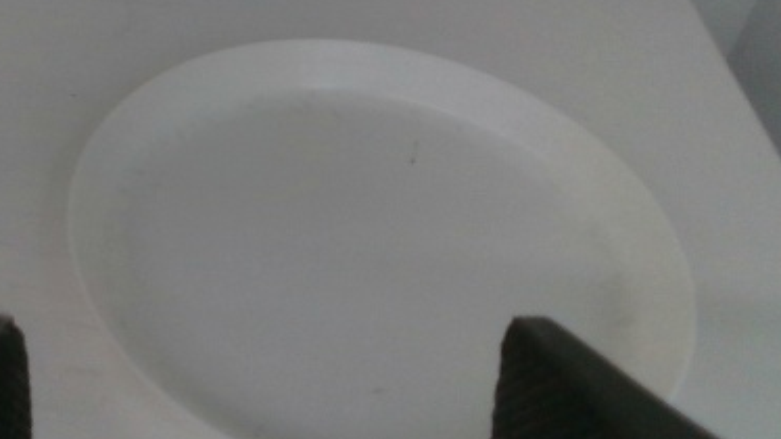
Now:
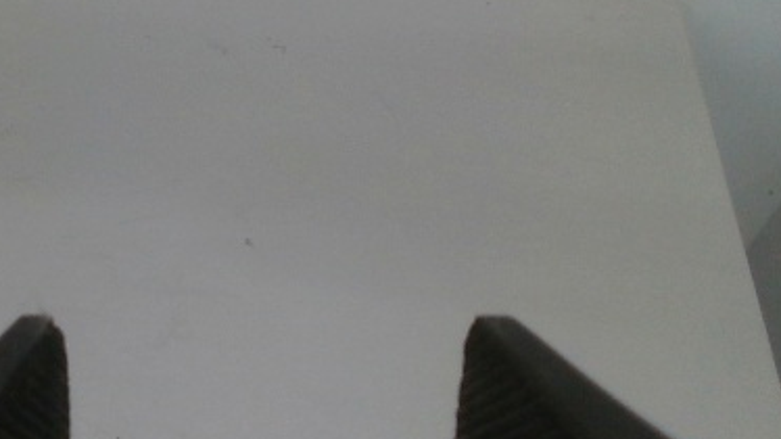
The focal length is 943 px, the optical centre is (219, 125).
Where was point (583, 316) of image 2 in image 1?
[542, 33]
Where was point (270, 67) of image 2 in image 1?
out of view
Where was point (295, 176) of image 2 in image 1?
out of view
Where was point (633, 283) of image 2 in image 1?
[588, 14]
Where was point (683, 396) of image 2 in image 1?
[647, 86]
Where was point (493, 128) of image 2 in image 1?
out of view
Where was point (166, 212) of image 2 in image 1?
out of view
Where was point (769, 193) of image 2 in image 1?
hidden
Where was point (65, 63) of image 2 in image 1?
out of view
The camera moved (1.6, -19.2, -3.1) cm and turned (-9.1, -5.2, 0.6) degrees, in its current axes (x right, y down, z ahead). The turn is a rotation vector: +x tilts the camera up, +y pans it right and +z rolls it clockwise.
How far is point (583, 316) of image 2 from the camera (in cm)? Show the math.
Same point in image 1: (542, 33)
Lens distortion: small
Corrected for the turn = (542, 33) rotated by (9.1, 5.2, -0.6) degrees = (651, -133)
Parallax in y = -133 − 316 = -449 px
Pixels from centre = -133 − 125 = -258 px
Depth = (focal length × move down − pixels from centre × move ahead) ÷ parallax = (943 × (-19.2) − (-258) × (-3.1)) ÷ (-449) = (-18105.6 − 799.8) ÷ (-449) = -18905.4 ÷ (-449) = 42.1 cm
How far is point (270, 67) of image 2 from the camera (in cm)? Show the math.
Same point in image 1: out of view, so can't triangulate
Depth by eye ≈ 52.2 cm
